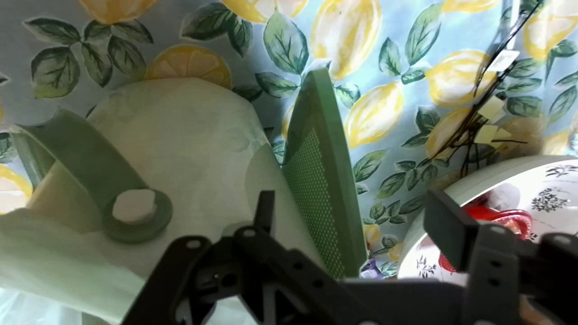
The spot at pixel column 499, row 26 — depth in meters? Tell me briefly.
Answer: 0.333 m, roughly.
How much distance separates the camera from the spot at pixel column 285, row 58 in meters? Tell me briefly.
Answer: That's 0.304 m.
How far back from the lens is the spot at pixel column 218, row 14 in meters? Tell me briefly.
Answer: 0.270 m from the camera.
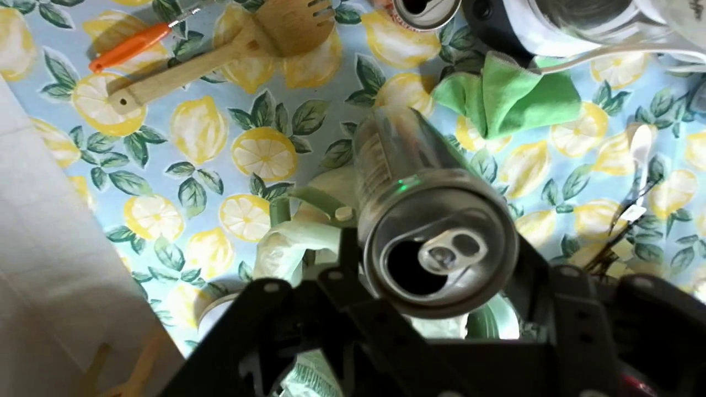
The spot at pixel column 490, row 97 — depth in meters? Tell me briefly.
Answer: 0.448 m, roughly.
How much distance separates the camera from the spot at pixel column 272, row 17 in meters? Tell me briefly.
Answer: That's 0.437 m.
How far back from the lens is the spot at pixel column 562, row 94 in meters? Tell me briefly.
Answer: 0.472 m from the camera.
